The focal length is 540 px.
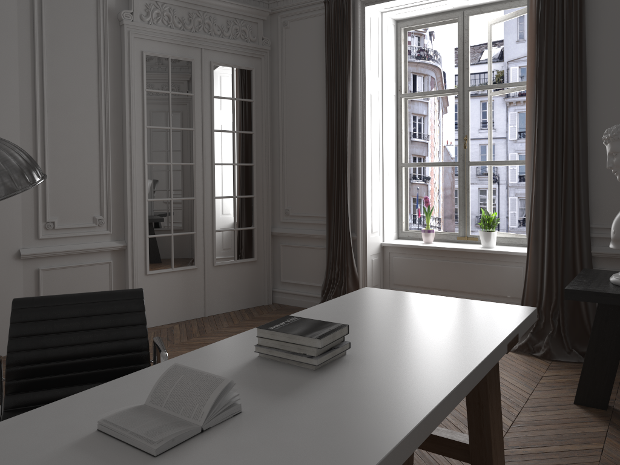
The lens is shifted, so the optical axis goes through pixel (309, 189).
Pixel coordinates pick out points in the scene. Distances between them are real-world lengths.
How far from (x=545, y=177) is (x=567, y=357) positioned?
1348mm

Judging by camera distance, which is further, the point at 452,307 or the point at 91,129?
the point at 91,129

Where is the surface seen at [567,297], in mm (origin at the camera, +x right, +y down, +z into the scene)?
(1393, 587, 2893)

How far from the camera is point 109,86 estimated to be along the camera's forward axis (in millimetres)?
4684

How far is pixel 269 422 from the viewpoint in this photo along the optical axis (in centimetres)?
135

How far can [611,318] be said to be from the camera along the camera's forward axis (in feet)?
10.1

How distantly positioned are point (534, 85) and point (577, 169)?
2.40 ft

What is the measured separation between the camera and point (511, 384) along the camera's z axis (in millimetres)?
3488

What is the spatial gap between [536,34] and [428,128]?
13.6ft

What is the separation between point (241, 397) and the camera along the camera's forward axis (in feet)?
4.94

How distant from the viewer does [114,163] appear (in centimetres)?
473

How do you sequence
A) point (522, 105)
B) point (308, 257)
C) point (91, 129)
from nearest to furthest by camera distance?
point (91, 129) → point (308, 257) → point (522, 105)

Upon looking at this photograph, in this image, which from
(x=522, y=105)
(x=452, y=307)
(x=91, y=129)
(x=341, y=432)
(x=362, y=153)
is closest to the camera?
(x=341, y=432)

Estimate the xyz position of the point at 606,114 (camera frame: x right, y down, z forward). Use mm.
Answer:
(2237, -560, 4032)

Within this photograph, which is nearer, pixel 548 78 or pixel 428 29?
pixel 548 78

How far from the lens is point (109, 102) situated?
15.4ft

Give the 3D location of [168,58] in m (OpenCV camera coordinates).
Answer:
(-1.33, -1.22, 4.99)

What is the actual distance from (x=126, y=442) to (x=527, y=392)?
2.86 m

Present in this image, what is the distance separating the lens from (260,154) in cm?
568

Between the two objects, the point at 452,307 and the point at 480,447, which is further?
the point at 452,307

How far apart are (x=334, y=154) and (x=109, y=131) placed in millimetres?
2094

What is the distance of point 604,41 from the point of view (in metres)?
4.03

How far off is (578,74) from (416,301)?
2.47m
